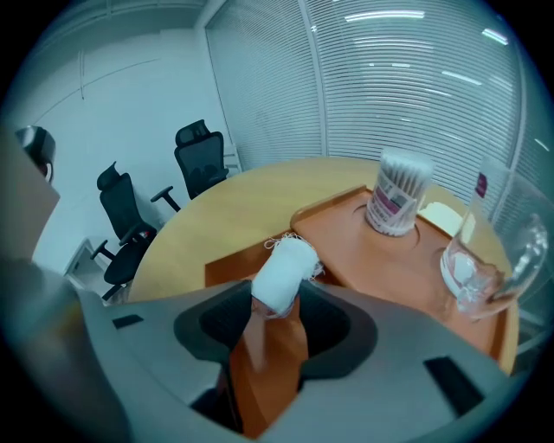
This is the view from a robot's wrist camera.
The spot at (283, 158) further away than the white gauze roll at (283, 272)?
yes
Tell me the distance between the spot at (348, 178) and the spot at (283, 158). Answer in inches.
29.0 inches
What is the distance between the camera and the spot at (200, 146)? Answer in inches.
37.7 inches
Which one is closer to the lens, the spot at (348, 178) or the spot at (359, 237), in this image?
the spot at (359, 237)
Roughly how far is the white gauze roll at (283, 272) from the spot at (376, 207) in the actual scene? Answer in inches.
4.5 inches
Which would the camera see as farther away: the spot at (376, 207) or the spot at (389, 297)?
the spot at (376, 207)
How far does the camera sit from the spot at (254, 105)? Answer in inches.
34.2 inches
